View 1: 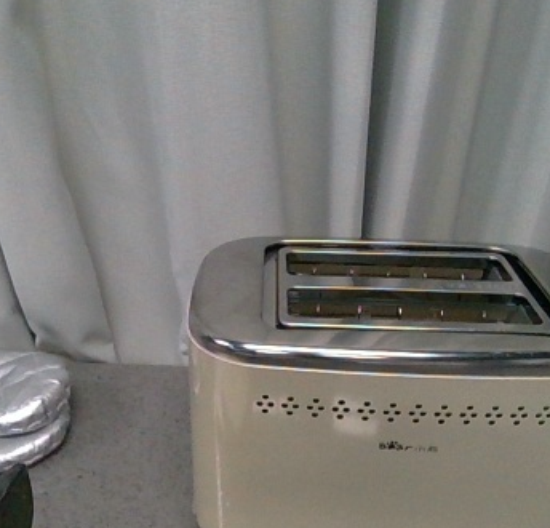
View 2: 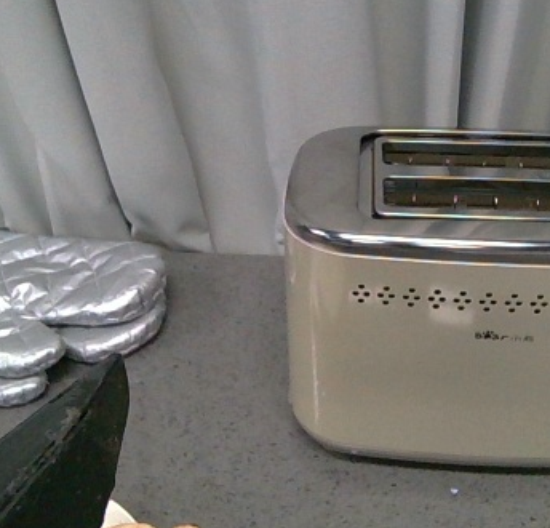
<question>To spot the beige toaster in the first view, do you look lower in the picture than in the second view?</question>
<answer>yes</answer>
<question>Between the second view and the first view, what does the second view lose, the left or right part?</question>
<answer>right</answer>
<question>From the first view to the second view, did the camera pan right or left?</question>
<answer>left</answer>
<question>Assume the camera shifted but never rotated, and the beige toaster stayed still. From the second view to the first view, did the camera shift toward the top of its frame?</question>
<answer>yes</answer>
